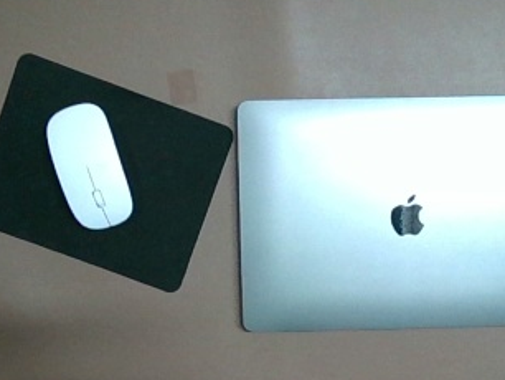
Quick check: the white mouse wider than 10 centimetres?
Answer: No
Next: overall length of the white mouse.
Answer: 11.0 centimetres
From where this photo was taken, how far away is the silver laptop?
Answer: 58.6 centimetres
